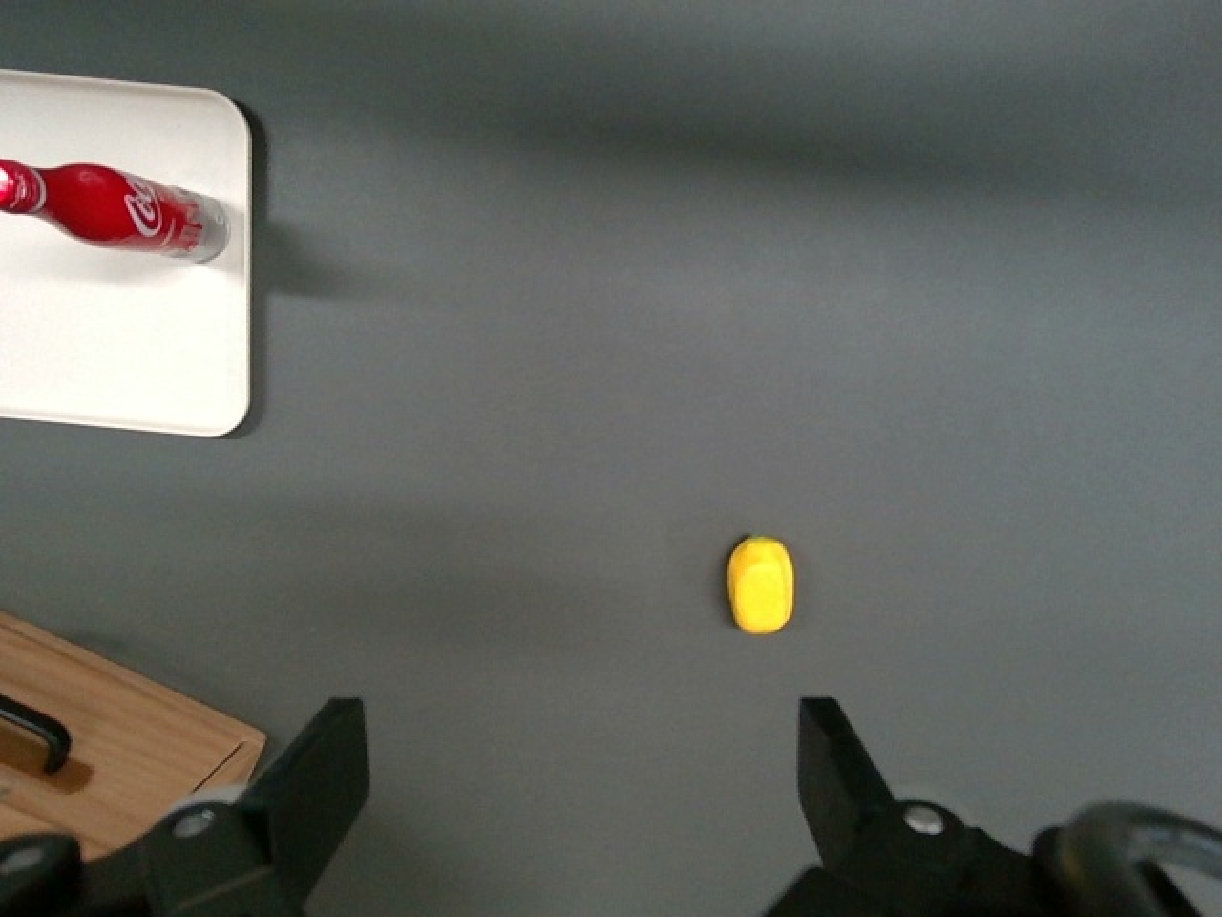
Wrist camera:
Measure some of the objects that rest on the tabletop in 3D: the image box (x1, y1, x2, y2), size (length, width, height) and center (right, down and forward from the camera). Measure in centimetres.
- yellow computer mouse: [727, 537, 794, 634], [7.5, 4.9, 4.1], [11.8, 9.9, 59.4] cm

